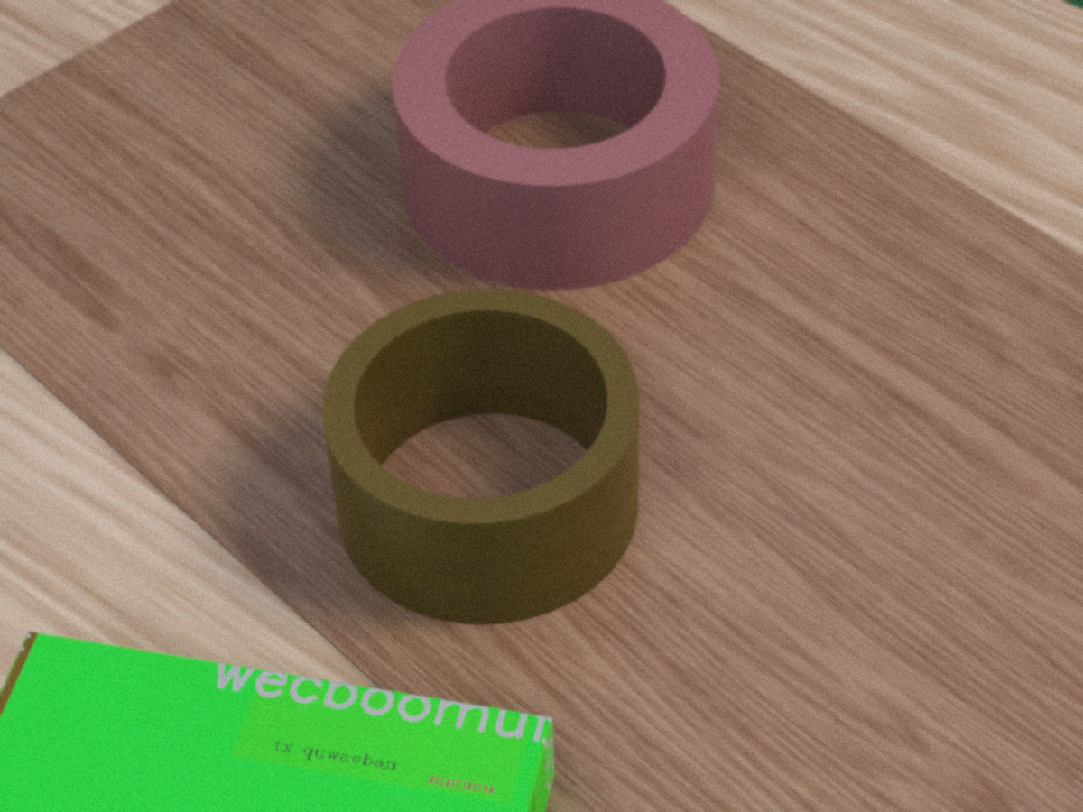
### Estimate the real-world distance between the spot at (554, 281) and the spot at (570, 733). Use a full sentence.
As the crow flies, the spot at (554, 281) to the spot at (570, 733) is 18.2 cm.

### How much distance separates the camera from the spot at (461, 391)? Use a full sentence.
The camera's distance to the spot at (461, 391) comes out to 72.4 cm.

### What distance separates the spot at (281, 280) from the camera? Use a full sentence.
The picture puts the spot at (281, 280) at a depth of 77.8 cm.

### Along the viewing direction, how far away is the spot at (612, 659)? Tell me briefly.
The scene depth at the spot at (612, 659) is 66.6 cm.

